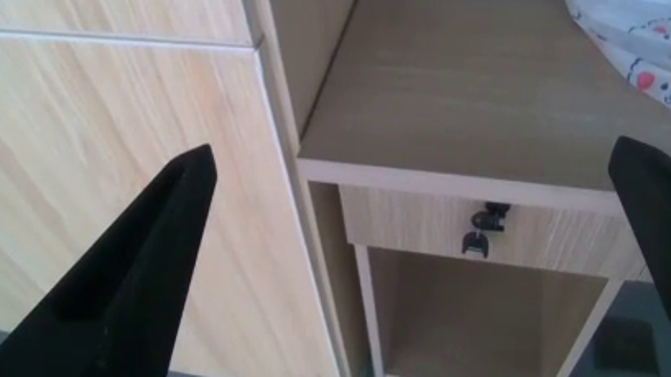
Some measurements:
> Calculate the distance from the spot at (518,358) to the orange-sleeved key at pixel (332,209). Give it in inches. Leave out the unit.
no orange-sleeved key in view
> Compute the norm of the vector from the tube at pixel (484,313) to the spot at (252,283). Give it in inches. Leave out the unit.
not in view
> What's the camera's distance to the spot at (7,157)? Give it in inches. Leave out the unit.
22.7
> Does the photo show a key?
yep
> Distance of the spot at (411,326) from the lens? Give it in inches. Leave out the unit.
38.0
